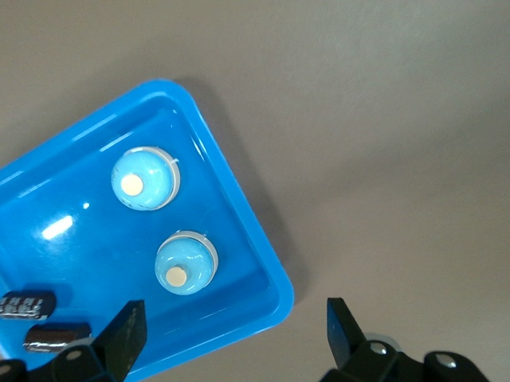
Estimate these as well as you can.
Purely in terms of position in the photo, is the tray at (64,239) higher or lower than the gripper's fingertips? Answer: higher
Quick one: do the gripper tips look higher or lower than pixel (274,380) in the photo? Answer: higher
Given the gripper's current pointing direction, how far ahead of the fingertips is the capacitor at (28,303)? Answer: 0.16 meters
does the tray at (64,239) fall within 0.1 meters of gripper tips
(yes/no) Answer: no
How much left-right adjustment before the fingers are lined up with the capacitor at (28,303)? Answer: left: 0.24 meters
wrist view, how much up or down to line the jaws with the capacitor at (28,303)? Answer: down: 0.08 meters
